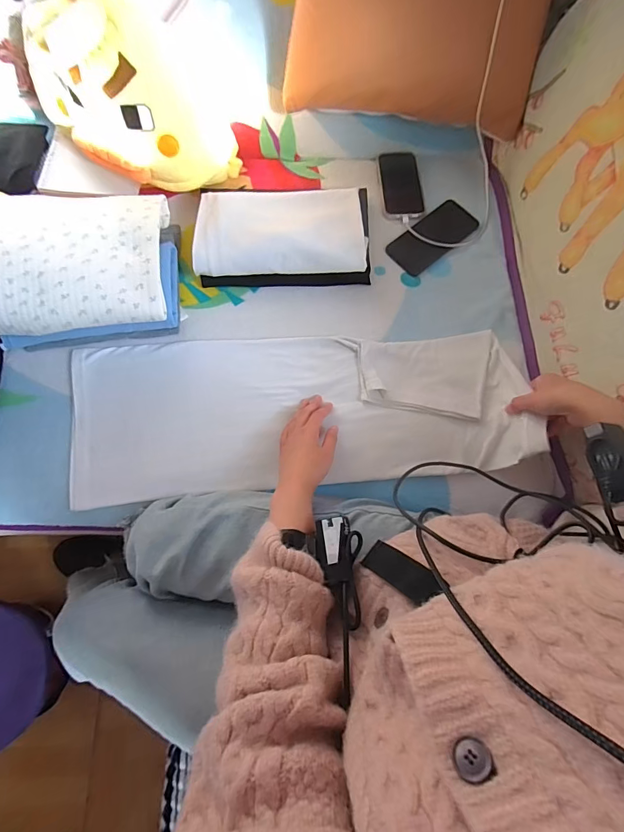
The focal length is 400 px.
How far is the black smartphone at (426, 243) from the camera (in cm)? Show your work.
Edge pixels: (396, 264), (467, 211)
Physical size across the line of sight ~ 15.5 cm
Size in the image = sqrt((467 - 396)**2 + (264 - 211)**2) = 89 px
Distance = focal length * physical size / size in the image = 400 * 15.5 / 89 = 69.7 cm
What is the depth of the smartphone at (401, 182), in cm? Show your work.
Edge pixels: (398, 152), (407, 220)
Physical size across the line of sight ~ 12.5 cm
Size in the image = sqrt((407 - 398)**2 + (220 - 152)**2) = 69 px
Distance = focal length * physical size / size in the image = 400 * 12.5 / 69 = 72.5 cm
